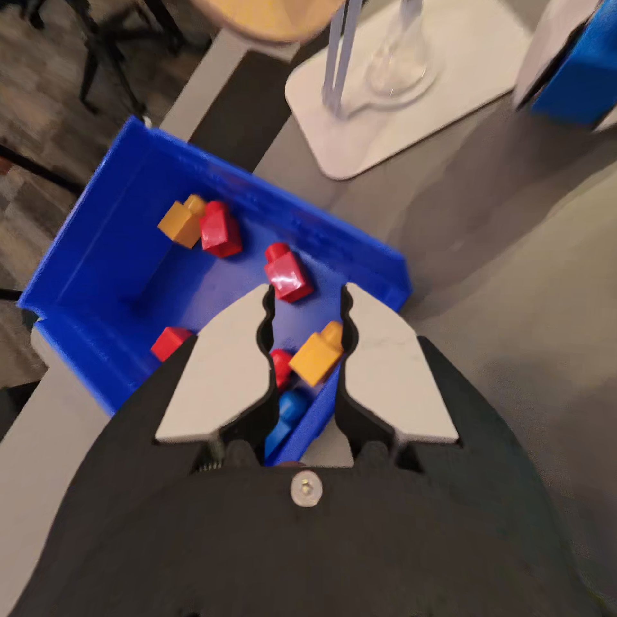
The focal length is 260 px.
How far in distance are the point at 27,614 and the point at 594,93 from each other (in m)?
0.255

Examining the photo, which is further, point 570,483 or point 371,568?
point 570,483

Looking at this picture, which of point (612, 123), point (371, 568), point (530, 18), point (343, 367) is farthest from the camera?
point (530, 18)

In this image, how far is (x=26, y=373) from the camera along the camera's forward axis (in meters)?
1.418

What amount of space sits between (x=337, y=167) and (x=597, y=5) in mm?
191

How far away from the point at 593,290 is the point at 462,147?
0.559ft

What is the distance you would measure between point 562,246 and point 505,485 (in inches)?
10.12

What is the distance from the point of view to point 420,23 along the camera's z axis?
28.0 cm

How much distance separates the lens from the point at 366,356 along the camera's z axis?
0.084 m

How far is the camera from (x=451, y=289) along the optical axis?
0.239 metres

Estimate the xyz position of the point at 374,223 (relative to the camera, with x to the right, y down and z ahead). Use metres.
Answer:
(0.069, -0.088, 0.268)

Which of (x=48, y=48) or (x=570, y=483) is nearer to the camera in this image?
(x=570, y=483)

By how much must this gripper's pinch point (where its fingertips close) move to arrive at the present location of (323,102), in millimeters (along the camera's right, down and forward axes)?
(16, -211, 136)

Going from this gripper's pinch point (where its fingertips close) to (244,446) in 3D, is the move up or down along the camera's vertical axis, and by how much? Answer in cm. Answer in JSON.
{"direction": "down", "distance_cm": 4.2}

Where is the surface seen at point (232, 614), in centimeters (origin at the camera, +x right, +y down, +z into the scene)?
(-1.1, 4.3, 3.6)

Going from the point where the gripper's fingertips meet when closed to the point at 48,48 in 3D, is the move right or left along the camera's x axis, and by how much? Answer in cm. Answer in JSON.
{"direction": "left", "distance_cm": 184.0}

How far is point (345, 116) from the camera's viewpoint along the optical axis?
0.288 meters

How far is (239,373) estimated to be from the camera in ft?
0.253

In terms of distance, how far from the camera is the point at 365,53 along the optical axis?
293 mm

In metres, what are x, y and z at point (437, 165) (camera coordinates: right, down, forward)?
(0.129, -0.142, 0.258)

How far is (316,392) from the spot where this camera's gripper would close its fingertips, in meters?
0.151

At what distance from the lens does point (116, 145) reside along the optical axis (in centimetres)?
23.9

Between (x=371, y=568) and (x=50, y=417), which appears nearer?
(x=371, y=568)

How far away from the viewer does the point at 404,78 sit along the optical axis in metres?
0.269

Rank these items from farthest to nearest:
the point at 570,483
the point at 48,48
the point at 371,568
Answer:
1. the point at 48,48
2. the point at 570,483
3. the point at 371,568

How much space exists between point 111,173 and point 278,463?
1.002 ft

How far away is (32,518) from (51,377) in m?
0.211
